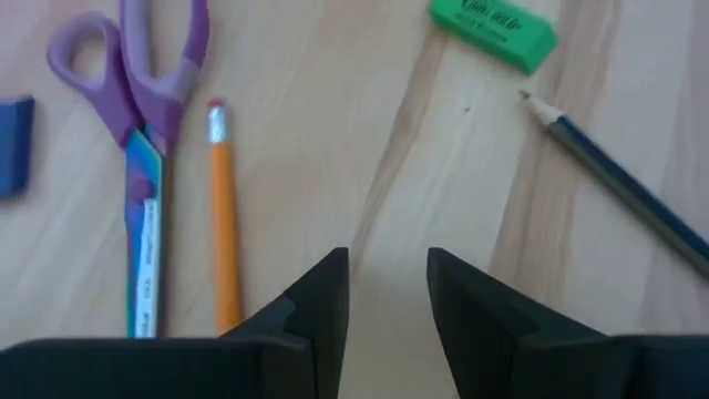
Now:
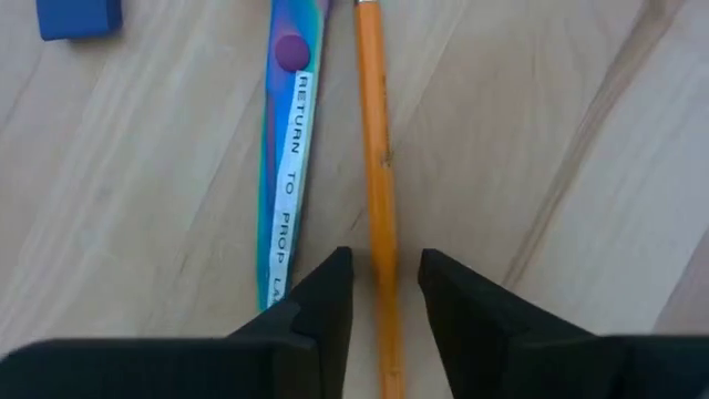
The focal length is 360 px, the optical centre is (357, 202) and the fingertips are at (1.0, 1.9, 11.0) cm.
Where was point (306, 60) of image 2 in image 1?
[152, 193]
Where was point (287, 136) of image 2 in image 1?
[142, 251]
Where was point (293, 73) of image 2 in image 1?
[142, 205]
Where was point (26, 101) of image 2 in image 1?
out of view
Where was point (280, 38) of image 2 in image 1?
[134, 182]
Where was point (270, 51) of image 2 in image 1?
[127, 193]
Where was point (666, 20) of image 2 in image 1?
[414, 129]
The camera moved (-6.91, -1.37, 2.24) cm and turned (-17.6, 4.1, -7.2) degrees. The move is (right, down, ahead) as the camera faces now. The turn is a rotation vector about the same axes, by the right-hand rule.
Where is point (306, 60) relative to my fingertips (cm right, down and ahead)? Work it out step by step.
Same point in image 1: (152, 193)
Lens distortion: small
Corrected for the turn = (152, 193) rotated by (17.6, -4.1, 7.2) degrees = (110, 43)
Parallax in x = 110 − 306 = -196 px
Pixels from centre = 110 − 357 = -247 px
Depth = (focal length × move right − pixels from centre × move ahead) ÷ parallax = (360 × (-6.91) − (-247) × 2.24) ÷ (-196) = (-2487.6 − (-553.28)) ÷ (-196) = -1934.32 ÷ (-196) = 9.9 cm
Right of the camera = (x − centre x) × depth ÷ focal length = (306 − 357) × 9.9 ÷ 360 = -1.4 cm
Down from the camera = (y − centre y) × depth ÷ focal length = (60 − 202) × 9.9 ÷ 360 = -3.9 cm
From the fingertips = (right, down, depth) − fingertips = (-1.4, -3.9, 9.9) − (1.0, 1.9, 11.0) = (-2.4, -5.8, -1.1) cm
Would closing now pinch that exact spot? no
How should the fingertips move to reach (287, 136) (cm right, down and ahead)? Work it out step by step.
Same point in image 1: (142, 251)
Lens distortion: small
Corrected for the turn = (142, 251) rotated by (17.6, -4.1, 7.2) degrees = (103, 108)
Parallax in x = 103 − 287 = -184 px
Pixels from centre = 103 − 357 = -254 px
Depth = (focal length × move right − pixels from centre × move ahead) ÷ parallax = (360 × (-6.91) − (-254) × 2.24) ÷ (-184) = (-2487.6 − (-568.96)) ÷ (-184) = -1918.64 ÷ (-184) = 10.4 cm
Right of the camera = (x − centre x) × depth ÷ focal length = (287 − 357) × 10.4 ÷ 360 = -2.0 cm
Down from the camera = (y − centre y) × depth ÷ focal length = (136 − 202) × 10.4 ÷ 360 = -1.9 cm
From the fingertips = (right, down, depth) − fingertips = (-2.0, -1.9, 10.4) − (1.0, 1.9, 11.0) = (-3.0, -3.8, -0.6) cm
Would closing now pinch that exact spot? no
